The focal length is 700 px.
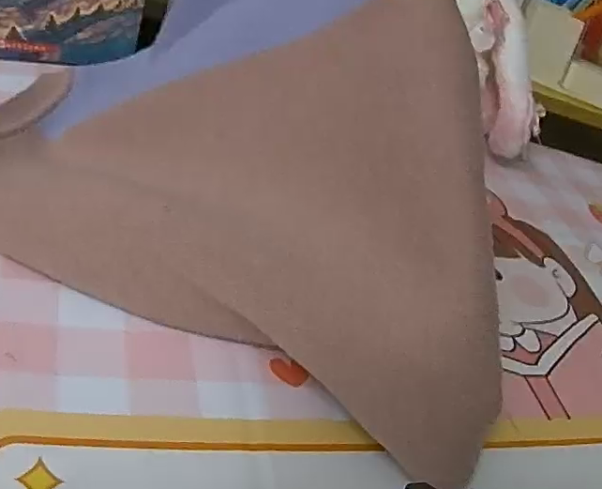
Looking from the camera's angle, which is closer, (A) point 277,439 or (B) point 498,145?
(A) point 277,439

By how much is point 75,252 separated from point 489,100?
322mm

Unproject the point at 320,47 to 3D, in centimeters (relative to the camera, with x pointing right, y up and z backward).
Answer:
(1.0, 8.3, -29.0)

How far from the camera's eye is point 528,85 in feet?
1.561

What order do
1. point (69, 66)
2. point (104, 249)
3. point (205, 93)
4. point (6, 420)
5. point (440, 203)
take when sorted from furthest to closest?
point (69, 66) > point (205, 93) > point (104, 249) > point (440, 203) > point (6, 420)

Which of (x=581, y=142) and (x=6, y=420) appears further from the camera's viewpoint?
(x=581, y=142)

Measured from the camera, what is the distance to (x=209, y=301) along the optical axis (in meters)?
0.270

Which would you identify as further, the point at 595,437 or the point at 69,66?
the point at 69,66

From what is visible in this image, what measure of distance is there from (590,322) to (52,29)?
37.5 centimetres

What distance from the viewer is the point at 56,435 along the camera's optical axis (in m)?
0.214

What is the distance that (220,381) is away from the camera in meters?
0.258

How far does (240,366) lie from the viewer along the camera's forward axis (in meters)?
0.268

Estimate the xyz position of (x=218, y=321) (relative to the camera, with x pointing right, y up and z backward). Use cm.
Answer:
(-3.2, -3.0, -27.1)

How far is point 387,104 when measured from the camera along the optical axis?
0.867 feet

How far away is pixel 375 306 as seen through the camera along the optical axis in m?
0.237

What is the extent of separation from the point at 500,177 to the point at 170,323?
0.315m

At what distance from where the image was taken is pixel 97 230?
0.280 metres

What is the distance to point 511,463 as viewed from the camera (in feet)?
0.883

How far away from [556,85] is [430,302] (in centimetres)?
46.2

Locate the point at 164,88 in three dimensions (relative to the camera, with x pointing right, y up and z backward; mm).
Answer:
(-62, 74, -322)

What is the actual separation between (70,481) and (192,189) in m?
0.139

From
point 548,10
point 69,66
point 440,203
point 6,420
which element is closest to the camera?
point 6,420

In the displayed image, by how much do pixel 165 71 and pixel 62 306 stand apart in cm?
13.0
